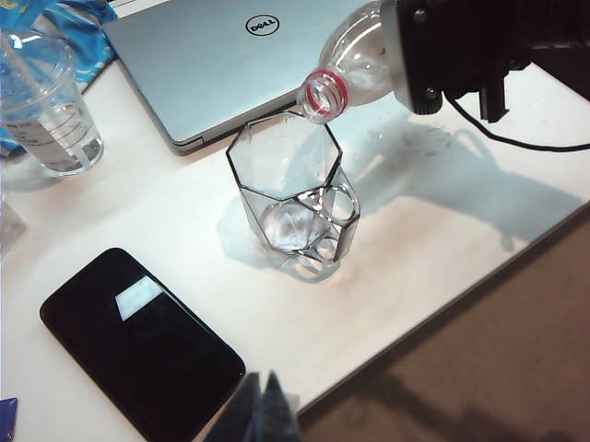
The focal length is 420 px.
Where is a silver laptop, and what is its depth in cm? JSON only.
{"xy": [214, 64], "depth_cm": 46.4}
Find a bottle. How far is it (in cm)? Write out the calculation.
Position in the image: (351, 75)
Endpoints: (331, 35), (362, 103)
Size in pixels = √((362 − 331)² + (103 − 35)²) = 75 px
Real size ≈ 5.0 cm
Depth = focal length × real size ÷ size in pixels = 420 × 5.0 ÷ 75 = 28.0 cm
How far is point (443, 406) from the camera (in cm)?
99.4
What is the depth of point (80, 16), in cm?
49.3
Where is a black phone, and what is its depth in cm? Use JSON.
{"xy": [154, 358], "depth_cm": 31.3}
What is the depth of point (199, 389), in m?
0.302
